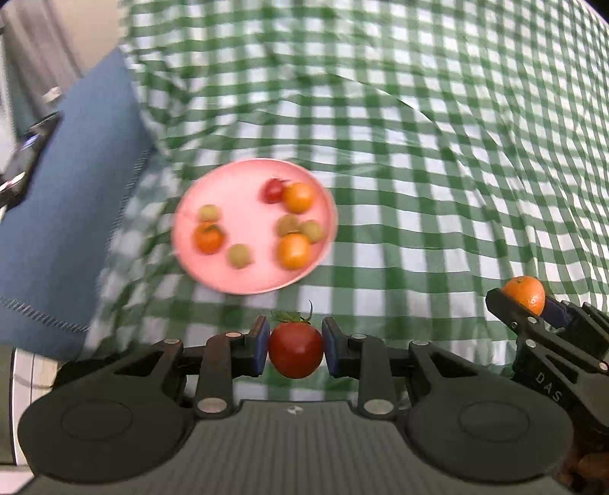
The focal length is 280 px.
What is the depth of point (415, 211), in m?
0.362
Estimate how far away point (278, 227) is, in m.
0.342
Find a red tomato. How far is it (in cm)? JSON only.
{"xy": [296, 353], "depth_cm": 12.8}
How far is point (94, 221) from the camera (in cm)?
27.7
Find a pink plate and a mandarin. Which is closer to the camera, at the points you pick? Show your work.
Pink plate: pixel (228, 278), depth ≈ 31.7 cm
Mandarin: pixel (524, 293), depth ≈ 15.6 cm
Compare the depths: 15.6 < 31.7
Closer: mandarin
